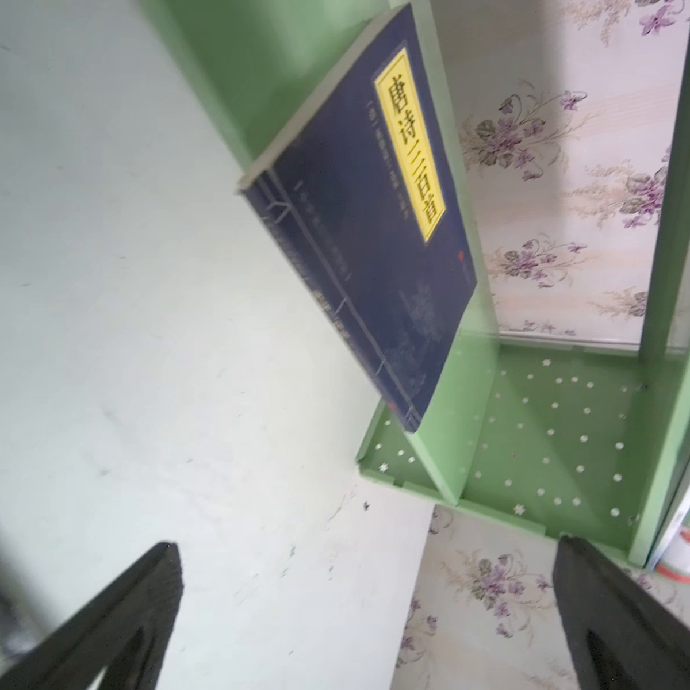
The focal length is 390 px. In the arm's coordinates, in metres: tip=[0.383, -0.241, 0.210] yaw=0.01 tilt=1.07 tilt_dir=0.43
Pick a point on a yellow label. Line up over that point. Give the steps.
Yellow label: pixel (411, 148)
Where the gripper would land: (39, 425)
Error right in the picture ≈ 0.129 m
Error up in the picture ≈ 0.138 m
Picture right, in the arm's axes = (cos(yaw), sin(yaw)) = (cos(0.01), sin(0.01)) = (1.000, 0.010)
Picture up, in the arm's axes = (-sin(yaw), cos(yaw)) = (-0.010, 1.000)
Move = error right × picture right + error up × picture up = 0.129 × (1.000, 0.010) + 0.138 × (-0.010, 1.000) = (0.128, 0.139) m
Goal = tip + move = (0.383, -0.241) + (0.128, 0.139) = (0.511, -0.102) m
Length of the move = √(0.128² + 0.139²) = 0.189 m
Lined up already (within 0.02 m)? 0.189 ≥ 0.02, so no
